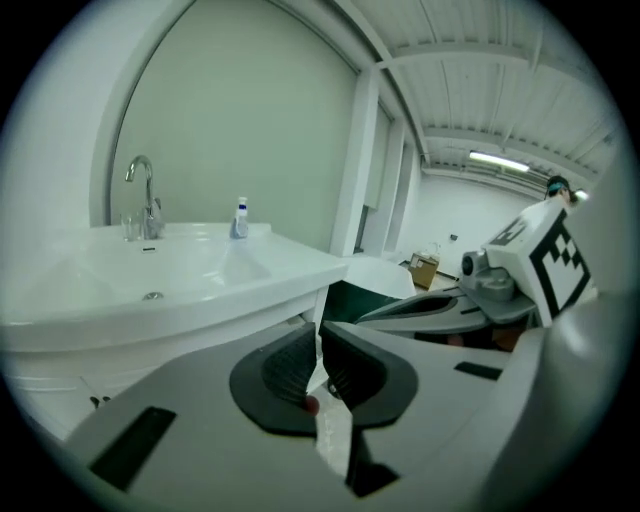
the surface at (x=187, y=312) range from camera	15 centimetres
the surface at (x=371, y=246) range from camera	216 centimetres
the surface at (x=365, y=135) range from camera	112 centimetres
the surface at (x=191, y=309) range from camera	16 centimetres
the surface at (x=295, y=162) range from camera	89 centimetres
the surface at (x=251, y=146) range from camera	66 centimetres
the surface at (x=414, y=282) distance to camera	234 centimetres
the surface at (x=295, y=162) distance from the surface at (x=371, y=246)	166 centimetres
